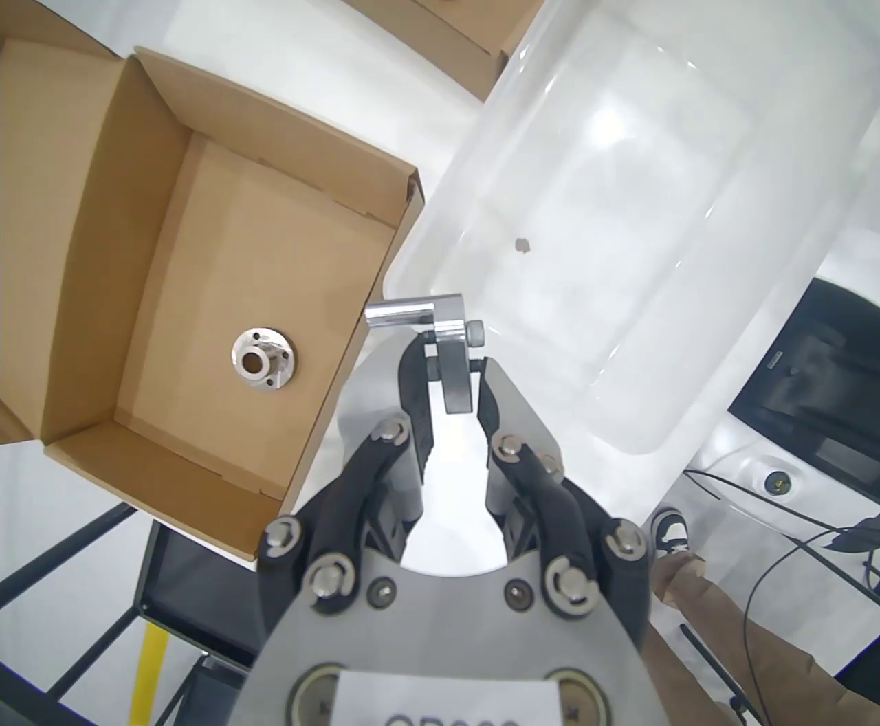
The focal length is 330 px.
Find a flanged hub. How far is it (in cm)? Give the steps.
Pixel: (262, 359)
Edge pixels: (262, 327), (262, 390)
Span in the image = 390 - 327 = 63 px
Actual span ≈ 5.6 cm
Distance = focal length × actual span / span in the image = 330 × 5.6 / 63 = 29.3 cm
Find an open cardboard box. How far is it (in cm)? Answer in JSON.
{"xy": [89, 227], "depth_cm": 22.4}
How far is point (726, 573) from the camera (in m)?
1.030
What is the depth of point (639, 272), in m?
0.273
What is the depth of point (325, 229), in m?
0.271
